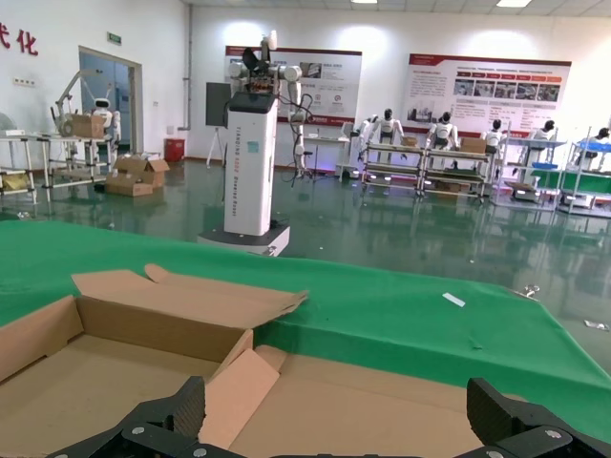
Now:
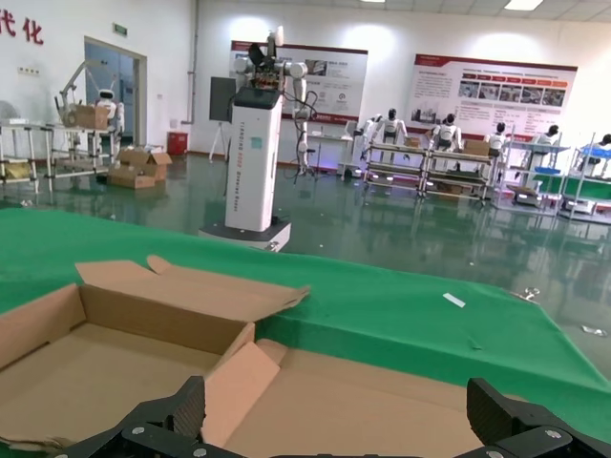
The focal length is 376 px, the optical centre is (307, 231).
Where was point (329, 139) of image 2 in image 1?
[326, 141]
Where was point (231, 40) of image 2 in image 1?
[225, 45]
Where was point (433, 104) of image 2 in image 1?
[429, 103]
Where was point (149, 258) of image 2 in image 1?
[146, 266]
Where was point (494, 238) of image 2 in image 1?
[493, 235]
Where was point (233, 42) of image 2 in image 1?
[227, 47]
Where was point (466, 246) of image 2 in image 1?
[466, 244]
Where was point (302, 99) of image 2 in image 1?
[297, 102]
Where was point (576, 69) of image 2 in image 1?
[570, 64]
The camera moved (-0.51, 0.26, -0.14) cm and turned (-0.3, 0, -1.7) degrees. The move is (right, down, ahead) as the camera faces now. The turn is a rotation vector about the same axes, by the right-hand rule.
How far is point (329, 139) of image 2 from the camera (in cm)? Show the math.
Match in image 1: (326, 141)
Lens distortion: small
Without the rotation = (326, 141) rotated by (0.3, 0, 1.7) degrees = (329, 140)
Shift in y = 140 - 139 = 1 px, too small to triangulate
Estimated depth ≈ 639.7 cm
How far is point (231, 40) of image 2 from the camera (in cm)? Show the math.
Match in image 1: (225, 45)
Lens distortion: small
Without the rotation = (225, 45) rotated by (0.3, 0, 1.7) degrees = (230, 40)
Shift in x = 230 - 231 = -1 px, too small to triangulate
Estimated depth ≈ 653.1 cm
